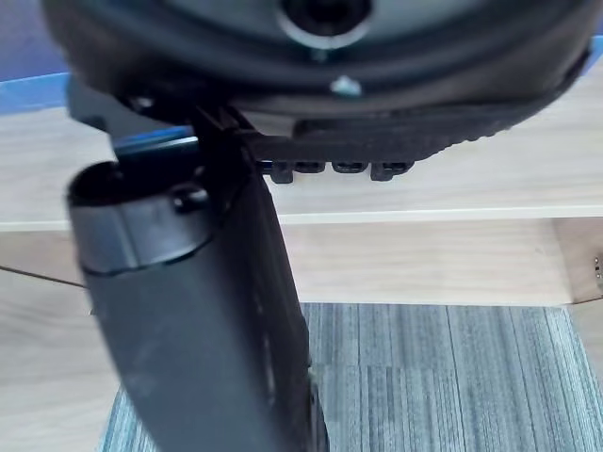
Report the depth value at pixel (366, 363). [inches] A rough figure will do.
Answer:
22 inches
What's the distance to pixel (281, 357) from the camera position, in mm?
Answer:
64 millimetres
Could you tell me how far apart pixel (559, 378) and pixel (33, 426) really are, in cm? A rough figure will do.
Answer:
92 centimetres
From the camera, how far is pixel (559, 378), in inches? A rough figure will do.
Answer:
20 inches
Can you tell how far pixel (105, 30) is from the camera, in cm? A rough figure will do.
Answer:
5 centimetres
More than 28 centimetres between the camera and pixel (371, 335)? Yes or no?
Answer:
yes
